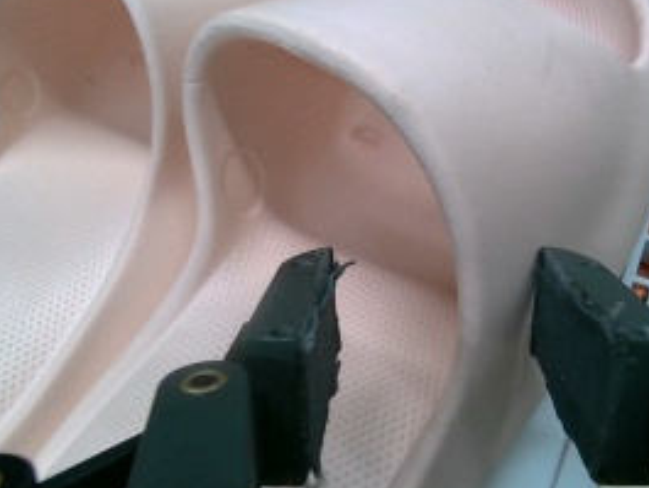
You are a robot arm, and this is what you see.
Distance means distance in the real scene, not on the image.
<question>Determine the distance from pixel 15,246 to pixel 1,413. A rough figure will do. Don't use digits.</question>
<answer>two inches</answer>
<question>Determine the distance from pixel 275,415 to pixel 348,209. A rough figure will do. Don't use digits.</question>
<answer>four inches</answer>
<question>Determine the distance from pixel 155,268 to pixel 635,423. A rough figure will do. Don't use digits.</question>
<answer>five inches</answer>
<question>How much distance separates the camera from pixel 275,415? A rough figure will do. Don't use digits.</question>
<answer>three inches</answer>
